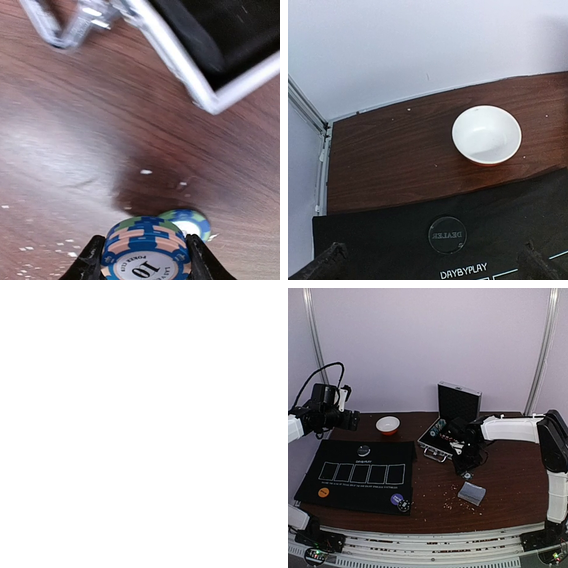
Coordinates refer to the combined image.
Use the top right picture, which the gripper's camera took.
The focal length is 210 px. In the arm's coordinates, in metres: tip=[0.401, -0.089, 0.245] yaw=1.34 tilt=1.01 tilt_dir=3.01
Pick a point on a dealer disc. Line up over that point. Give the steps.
Dealer disc: pixel (447, 234)
Spot straight below the gripper: (457, 266)
Error right in the picture ≈ -0.013 m
Error up in the picture ≈ 0.051 m
Picture right, in the arm's axes = (cos(yaw), sin(yaw)) = (cos(1.34), sin(1.34)) = (0.229, 0.973)
Picture up, in the arm's axes = (-sin(yaw), cos(yaw)) = (-0.973, 0.229)
Move = error right × picture right + error up × picture up = -0.013 × (0.229, 0.973) + 0.051 × (-0.973, 0.229) = (-0.053, -0.001) m
Target = tip + move = (0.401, -0.089) + (-0.053, -0.001) = (0.348, -0.090) m
Length of the move = √((-0.053)² + (-0.001)²) = 0.053 m
Already lined up (within 0.02 m)? 0.053 ≥ 0.02, so no
